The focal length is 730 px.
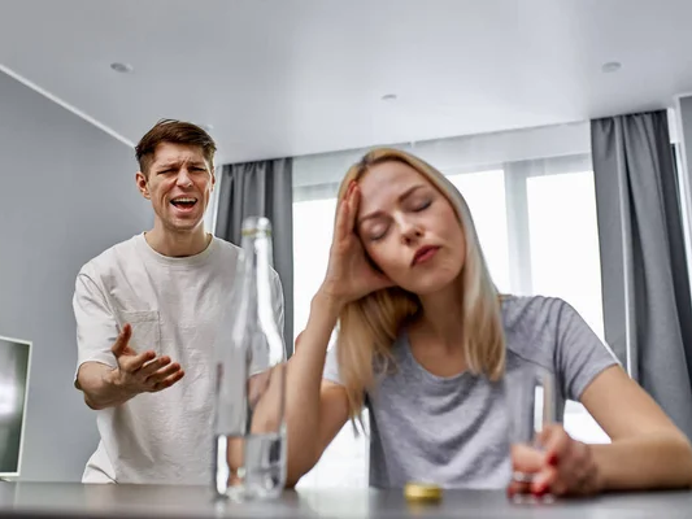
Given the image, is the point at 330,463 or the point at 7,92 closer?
the point at 7,92

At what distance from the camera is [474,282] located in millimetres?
1115

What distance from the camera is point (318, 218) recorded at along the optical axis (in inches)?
203

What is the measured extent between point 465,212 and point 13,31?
3.06 meters

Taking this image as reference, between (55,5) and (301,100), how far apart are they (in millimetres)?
1436

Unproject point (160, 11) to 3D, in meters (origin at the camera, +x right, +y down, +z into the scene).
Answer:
(-0.84, -1.12, 3.29)

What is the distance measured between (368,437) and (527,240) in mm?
3617

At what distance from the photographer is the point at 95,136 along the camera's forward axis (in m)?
4.49

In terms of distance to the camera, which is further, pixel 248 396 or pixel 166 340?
pixel 166 340

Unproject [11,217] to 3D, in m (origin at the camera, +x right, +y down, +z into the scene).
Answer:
(-1.71, -0.22, 3.71)

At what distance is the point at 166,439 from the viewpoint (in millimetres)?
1935

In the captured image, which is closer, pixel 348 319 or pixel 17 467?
pixel 348 319

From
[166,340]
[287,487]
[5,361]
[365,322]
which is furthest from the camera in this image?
[5,361]

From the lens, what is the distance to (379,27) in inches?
135

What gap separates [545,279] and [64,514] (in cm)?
436

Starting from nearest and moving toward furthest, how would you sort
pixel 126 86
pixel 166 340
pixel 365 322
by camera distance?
pixel 365 322
pixel 166 340
pixel 126 86

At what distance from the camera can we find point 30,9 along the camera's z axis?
327cm

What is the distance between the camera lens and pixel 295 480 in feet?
3.50

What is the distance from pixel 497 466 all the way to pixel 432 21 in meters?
2.72

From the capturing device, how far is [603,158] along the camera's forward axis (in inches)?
176

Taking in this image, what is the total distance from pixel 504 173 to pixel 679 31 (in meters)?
1.50

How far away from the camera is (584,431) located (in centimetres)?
425

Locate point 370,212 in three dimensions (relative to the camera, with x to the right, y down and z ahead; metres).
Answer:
(0.04, -0.07, 1.14)
